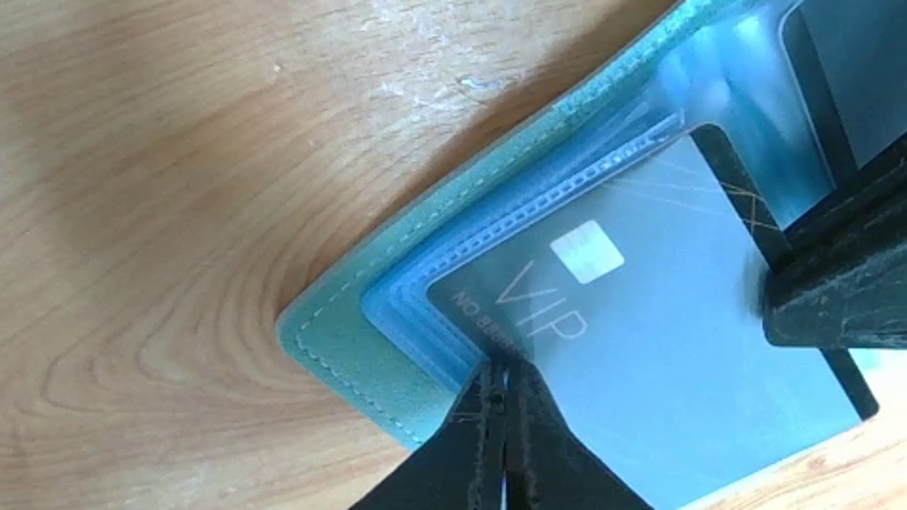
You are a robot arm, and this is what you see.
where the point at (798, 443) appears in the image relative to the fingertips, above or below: below
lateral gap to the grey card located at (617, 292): right 2 cm
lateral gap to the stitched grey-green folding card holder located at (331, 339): left 3 cm
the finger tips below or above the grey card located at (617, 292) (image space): below
